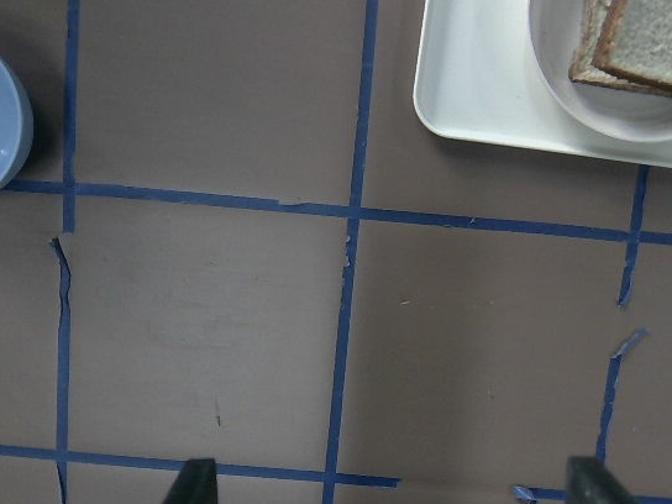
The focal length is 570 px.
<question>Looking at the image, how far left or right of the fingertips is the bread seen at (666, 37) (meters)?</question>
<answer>right: 0.238 meters</answer>
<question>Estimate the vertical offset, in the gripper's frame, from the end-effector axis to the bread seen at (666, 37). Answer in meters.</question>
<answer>up: 0.205 meters</answer>
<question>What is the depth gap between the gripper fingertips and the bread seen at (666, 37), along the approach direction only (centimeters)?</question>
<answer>30.1 centimeters</answer>
